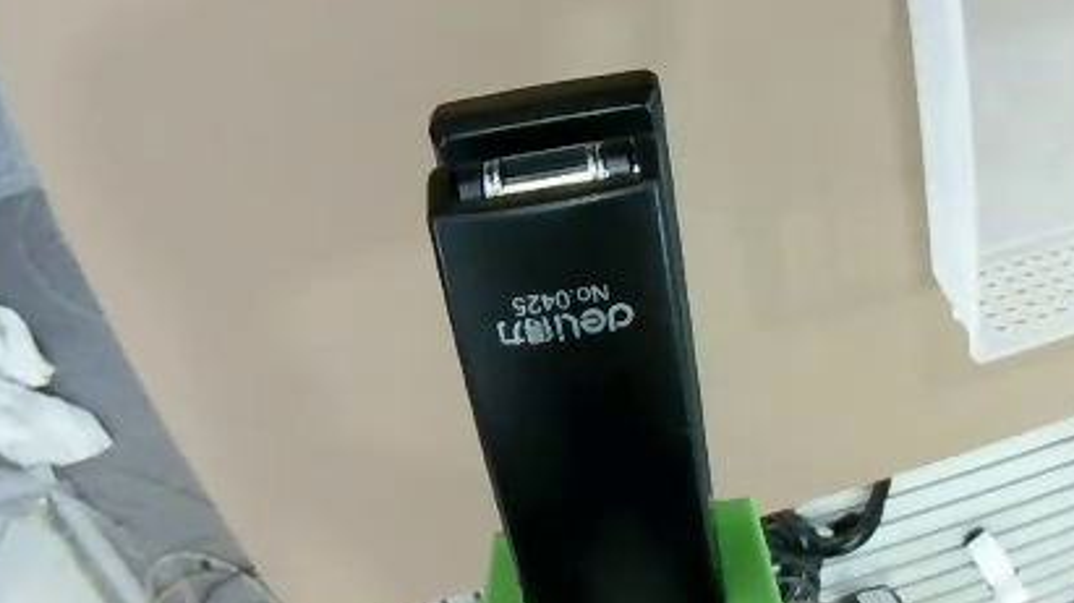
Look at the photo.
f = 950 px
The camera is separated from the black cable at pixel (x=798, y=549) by 76.3 centimeters.
